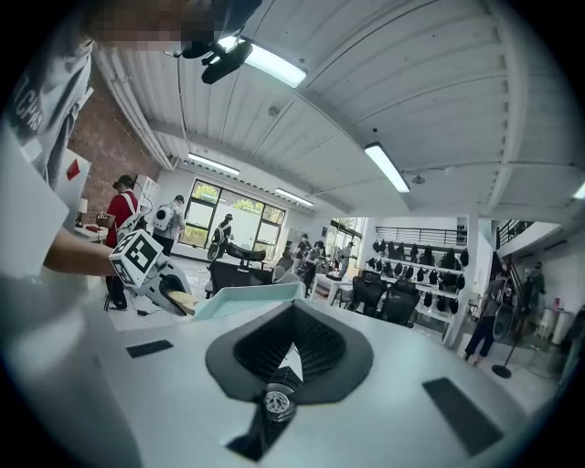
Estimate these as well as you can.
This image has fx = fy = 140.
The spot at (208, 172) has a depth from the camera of 3.798 m.
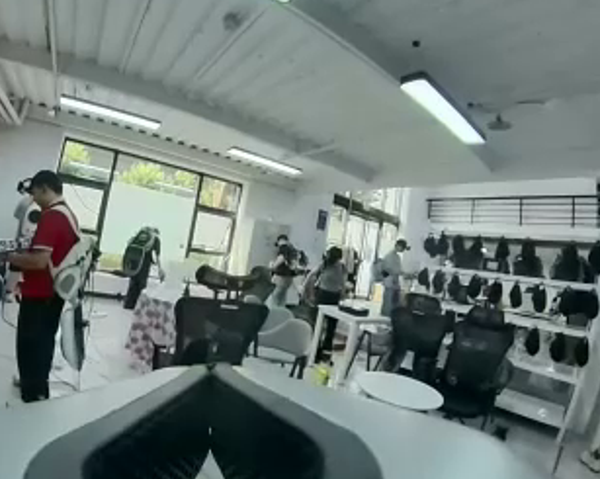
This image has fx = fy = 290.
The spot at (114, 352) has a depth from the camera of 2.410 m.
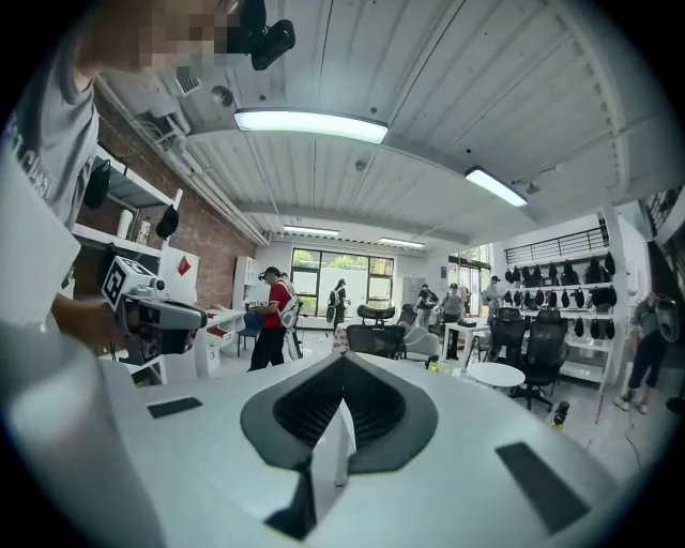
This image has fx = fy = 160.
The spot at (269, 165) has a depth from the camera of 1.894 m.
